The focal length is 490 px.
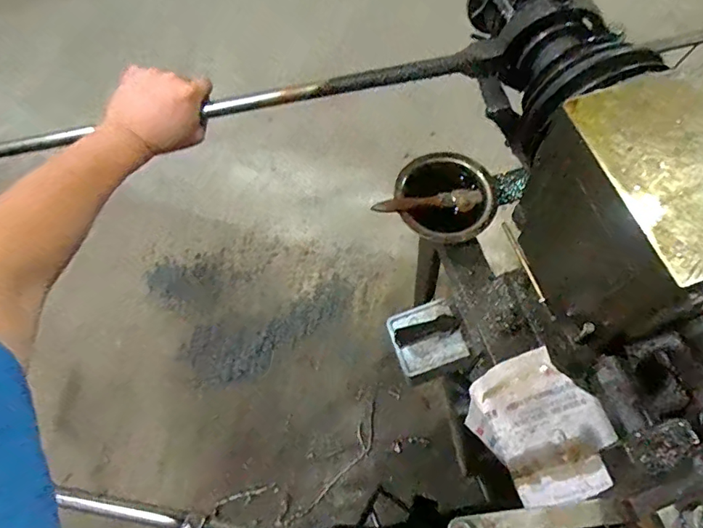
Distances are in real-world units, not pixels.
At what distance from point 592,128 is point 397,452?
1.059 meters

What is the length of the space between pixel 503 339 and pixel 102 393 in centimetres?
117.0

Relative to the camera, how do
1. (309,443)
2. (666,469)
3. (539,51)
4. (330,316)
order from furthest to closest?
1. (330,316)
2. (309,443)
3. (539,51)
4. (666,469)

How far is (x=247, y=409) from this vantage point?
1312 millimetres

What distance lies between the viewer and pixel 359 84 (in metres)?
0.520

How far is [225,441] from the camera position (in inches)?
50.53

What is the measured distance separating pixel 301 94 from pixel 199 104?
0.352ft

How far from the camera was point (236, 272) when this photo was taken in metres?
1.509

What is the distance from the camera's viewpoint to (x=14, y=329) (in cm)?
34.1

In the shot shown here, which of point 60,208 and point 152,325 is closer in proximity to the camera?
point 60,208

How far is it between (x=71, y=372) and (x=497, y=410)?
4.031ft

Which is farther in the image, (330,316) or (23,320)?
(330,316)

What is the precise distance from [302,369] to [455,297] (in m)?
0.796

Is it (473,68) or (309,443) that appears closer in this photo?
(473,68)

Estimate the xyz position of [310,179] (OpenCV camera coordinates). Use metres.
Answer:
(-0.130, -0.279, 1.619)

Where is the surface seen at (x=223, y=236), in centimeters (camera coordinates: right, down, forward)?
(-39.0, -8.5, 154.6)

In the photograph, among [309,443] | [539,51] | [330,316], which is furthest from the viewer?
[330,316]

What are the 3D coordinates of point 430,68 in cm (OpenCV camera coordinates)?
(8.5, -21.0, 51.2)

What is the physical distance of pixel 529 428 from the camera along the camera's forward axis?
55.0cm

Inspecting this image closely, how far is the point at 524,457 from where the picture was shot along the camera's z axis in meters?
0.550

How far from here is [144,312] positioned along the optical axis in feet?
4.804

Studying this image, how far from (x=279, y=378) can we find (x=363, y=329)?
26.1 centimetres

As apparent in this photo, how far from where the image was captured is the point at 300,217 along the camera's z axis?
1588 mm
